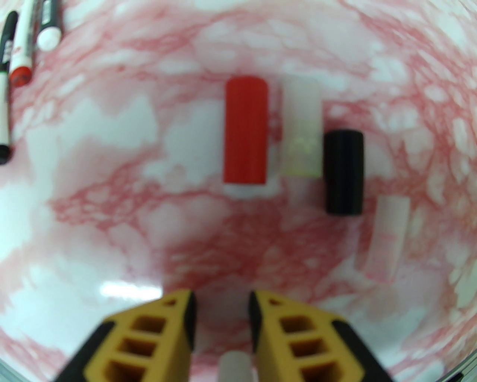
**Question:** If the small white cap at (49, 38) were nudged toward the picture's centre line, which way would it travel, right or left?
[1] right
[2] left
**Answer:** 1

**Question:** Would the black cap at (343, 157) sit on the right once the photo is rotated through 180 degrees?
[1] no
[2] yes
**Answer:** 1

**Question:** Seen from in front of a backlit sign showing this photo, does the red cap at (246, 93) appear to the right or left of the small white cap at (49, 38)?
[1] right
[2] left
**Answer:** 1

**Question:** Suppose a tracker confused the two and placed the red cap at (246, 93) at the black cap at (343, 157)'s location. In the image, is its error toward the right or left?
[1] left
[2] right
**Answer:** 2

